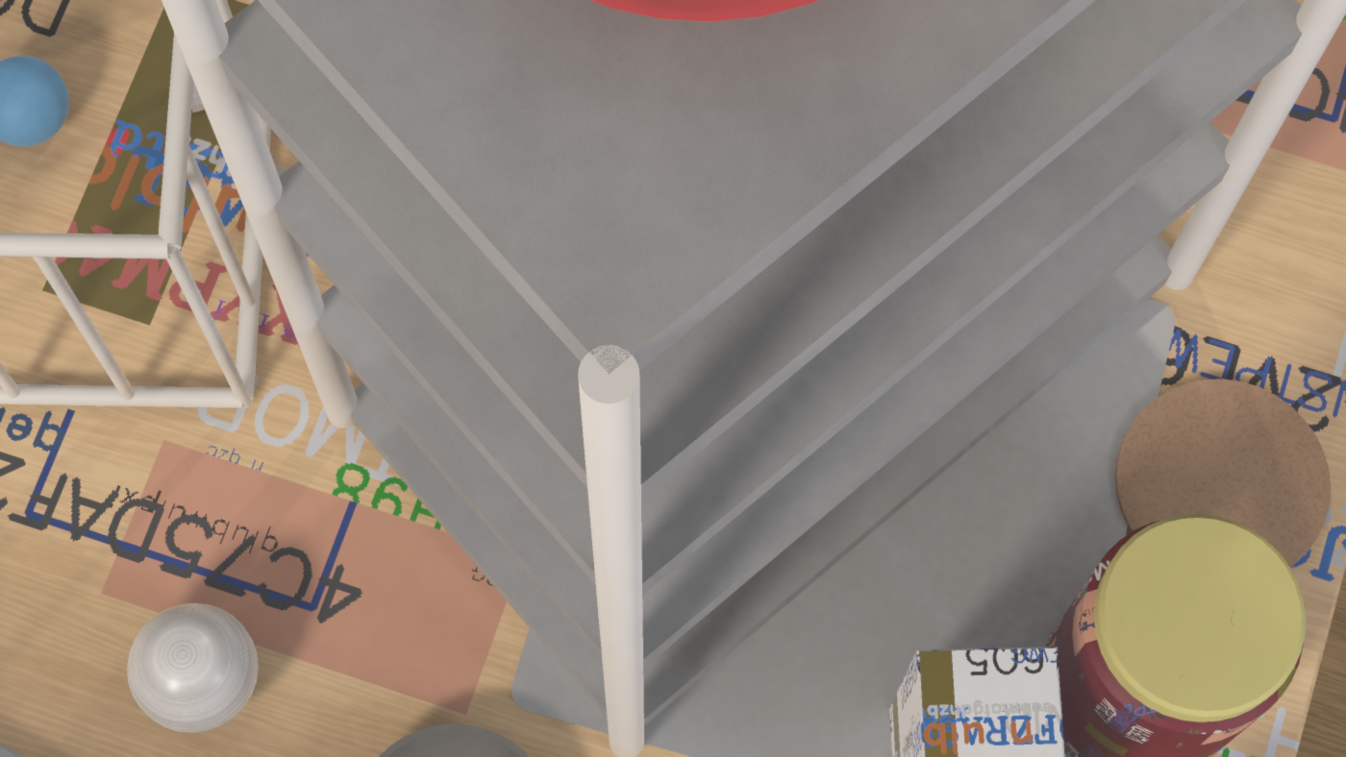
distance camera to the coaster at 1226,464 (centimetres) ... 123
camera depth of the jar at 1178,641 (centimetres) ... 105
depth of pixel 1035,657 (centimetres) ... 107
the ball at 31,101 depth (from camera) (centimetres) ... 124
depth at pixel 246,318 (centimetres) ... 124
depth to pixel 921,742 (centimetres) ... 106
